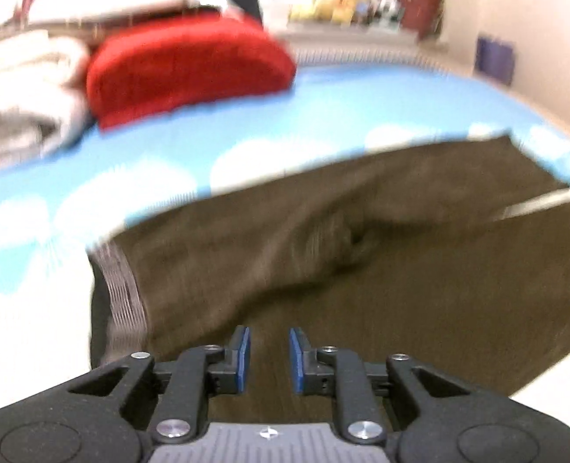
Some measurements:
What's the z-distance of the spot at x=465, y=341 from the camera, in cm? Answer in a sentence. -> The distance between the lens and the spot at x=465, y=341 is 29.7 centimeters.
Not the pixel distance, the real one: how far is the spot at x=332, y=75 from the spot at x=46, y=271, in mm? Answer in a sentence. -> The real-world distance between the spot at x=332, y=75 and the spot at x=46, y=271 is approximately 1074 millimeters.
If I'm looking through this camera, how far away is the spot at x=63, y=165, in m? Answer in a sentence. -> Along the camera's viewing axis, the spot at x=63, y=165 is 0.670 meters out.
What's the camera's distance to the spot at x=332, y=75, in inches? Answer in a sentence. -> The spot at x=332, y=75 appears at a camera distance of 42.7 inches.
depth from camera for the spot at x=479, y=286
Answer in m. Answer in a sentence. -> The spot at x=479, y=286 sits 0.351 meters from the camera.
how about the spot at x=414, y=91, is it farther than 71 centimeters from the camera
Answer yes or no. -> Yes.
